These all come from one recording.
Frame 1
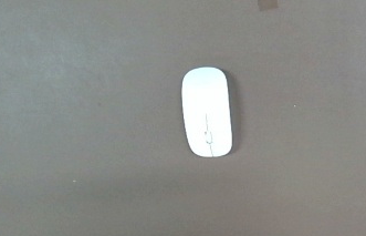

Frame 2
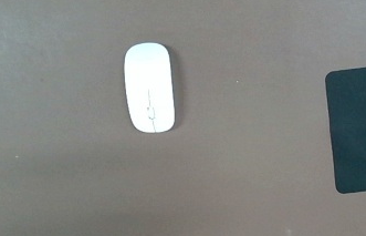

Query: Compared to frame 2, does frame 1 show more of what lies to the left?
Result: Yes.
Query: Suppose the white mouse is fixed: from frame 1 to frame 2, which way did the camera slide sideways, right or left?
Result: Right.
